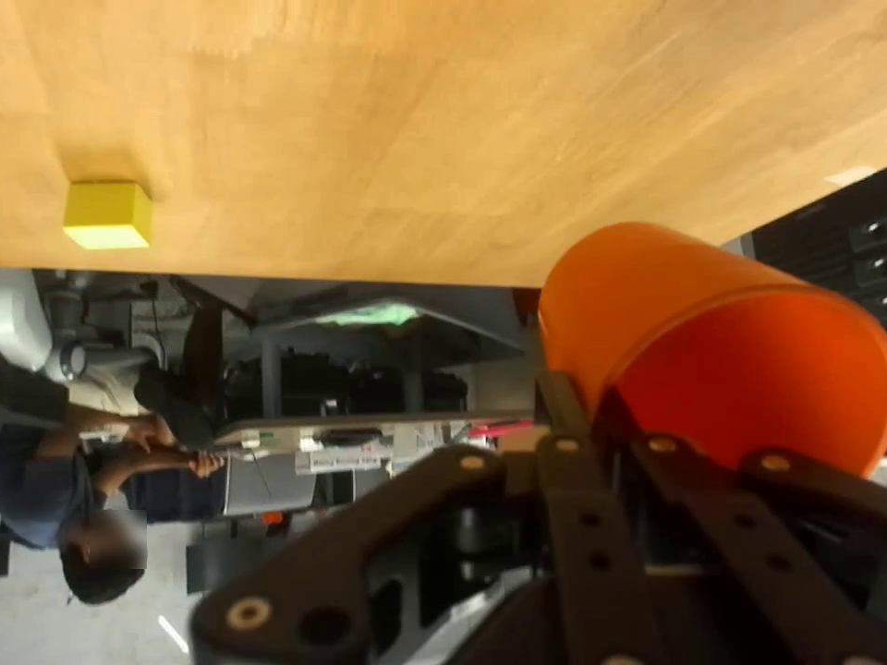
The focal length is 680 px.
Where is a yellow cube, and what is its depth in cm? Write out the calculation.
Pixel: (107, 215)
Endpoints: (107, 182), (107, 249)
Size in the image = 249 - 182 = 67 px
Physical size ≈ 3.5 cm
Depth = focal length × physical size / size in the image = 680 × 3.5 / 67 = 35.5 cm
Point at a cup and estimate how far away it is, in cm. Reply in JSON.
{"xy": [686, 286], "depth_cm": 14.8}
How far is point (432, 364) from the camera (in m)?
2.825
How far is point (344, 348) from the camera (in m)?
2.534
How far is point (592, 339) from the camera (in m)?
0.160
